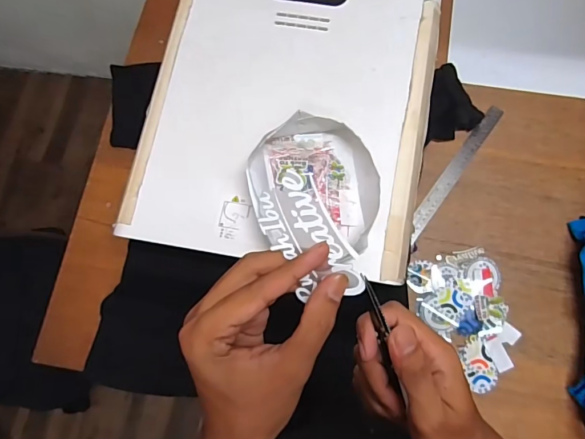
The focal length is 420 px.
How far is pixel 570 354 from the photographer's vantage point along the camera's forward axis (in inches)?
25.93

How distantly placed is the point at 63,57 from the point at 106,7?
0.975ft

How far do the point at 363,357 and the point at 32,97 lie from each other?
199.7 centimetres

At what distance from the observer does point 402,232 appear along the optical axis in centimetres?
56.3

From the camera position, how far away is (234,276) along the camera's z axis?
0.875ft

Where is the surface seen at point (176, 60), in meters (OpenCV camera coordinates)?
(-0.176, -0.243, 0.648)

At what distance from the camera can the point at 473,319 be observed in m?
0.676

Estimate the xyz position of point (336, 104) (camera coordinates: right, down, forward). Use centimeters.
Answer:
(6.5, -16.9, 60.9)

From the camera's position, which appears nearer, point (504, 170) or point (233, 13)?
point (233, 13)

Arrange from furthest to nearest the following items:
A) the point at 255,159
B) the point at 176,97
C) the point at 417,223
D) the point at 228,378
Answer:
the point at 417,223
the point at 176,97
the point at 255,159
the point at 228,378

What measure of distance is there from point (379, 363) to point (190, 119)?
18.28 inches

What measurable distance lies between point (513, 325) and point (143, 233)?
1.959ft

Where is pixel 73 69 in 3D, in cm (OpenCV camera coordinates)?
(-98.5, -68.2, 195.6)

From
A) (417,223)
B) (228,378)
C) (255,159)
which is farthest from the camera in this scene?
(417,223)

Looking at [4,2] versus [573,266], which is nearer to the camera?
[573,266]

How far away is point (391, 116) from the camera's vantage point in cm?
59.1

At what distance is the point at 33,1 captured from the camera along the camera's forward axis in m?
1.740

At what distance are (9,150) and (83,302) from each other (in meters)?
1.342

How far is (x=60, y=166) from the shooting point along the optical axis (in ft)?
5.654

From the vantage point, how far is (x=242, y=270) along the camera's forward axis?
10.48 inches

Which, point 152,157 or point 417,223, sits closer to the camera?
point 152,157

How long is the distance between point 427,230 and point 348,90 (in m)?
0.277

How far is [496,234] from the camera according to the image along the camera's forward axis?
70.7 cm
